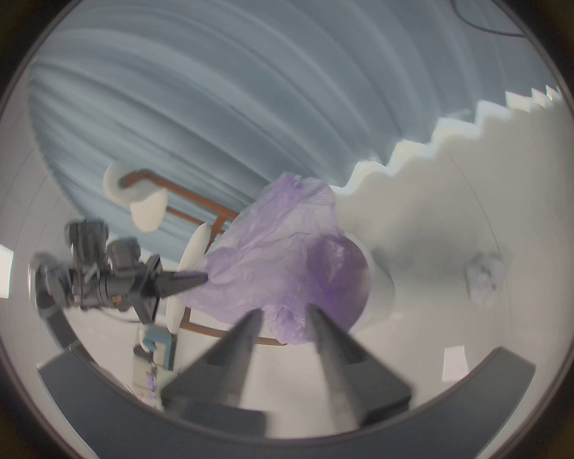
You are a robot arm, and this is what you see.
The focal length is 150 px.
**Of the surface at (384, 319) and the surface at (146, 212), which is a longer way from the camera?
A) the surface at (384, 319)
B) the surface at (146, 212)**
B)

**Find the depth of the surface at (422, 261).
A) 162 millimetres
B) 321 millimetres**
B)

**Tell me the distance from the camera to the surface at (414, 333).
A) 264 millimetres
B) 555 millimetres**
A)

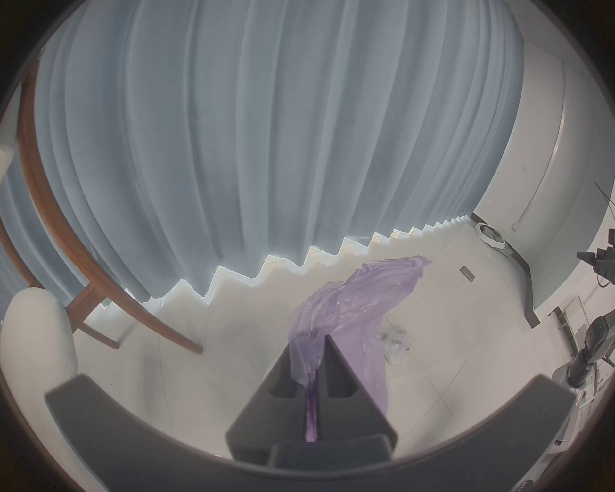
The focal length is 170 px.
**Of the surface at (264, 214) and the surface at (321, 231), which is a longer way from the camera?
A) the surface at (321, 231)
B) the surface at (264, 214)**
A)

**Find the depth of the surface at (414, 218).
A) 971 millimetres
B) 1402 millimetres**
A)

**Tell me the distance from the camera to the surface at (206, 319).
A) 484 millimetres
B) 238 millimetres**
A)

